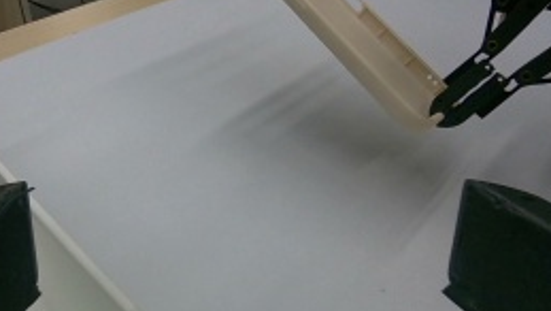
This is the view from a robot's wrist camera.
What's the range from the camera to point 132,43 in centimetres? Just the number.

41.9

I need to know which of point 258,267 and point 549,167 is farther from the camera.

point 549,167

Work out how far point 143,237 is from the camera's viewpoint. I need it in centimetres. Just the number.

25.0

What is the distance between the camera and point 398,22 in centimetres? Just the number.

49.8

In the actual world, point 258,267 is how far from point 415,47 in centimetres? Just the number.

30.0

